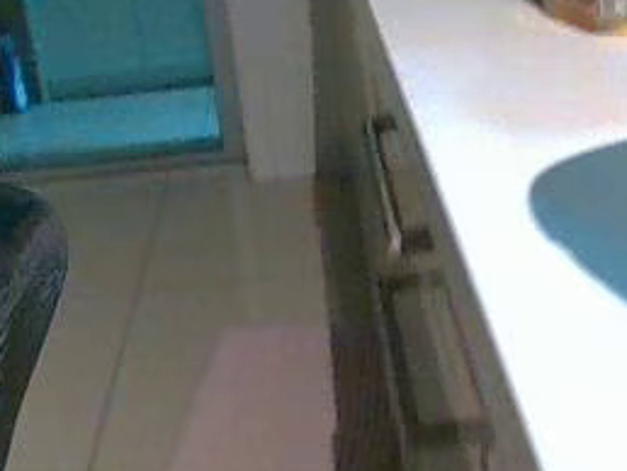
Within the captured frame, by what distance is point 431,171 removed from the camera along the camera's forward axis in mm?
412

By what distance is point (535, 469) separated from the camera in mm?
243

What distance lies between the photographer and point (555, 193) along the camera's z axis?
37.2 centimetres

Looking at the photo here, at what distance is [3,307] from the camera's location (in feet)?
0.280

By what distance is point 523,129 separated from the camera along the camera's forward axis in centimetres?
43.7

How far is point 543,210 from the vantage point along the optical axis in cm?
36.0
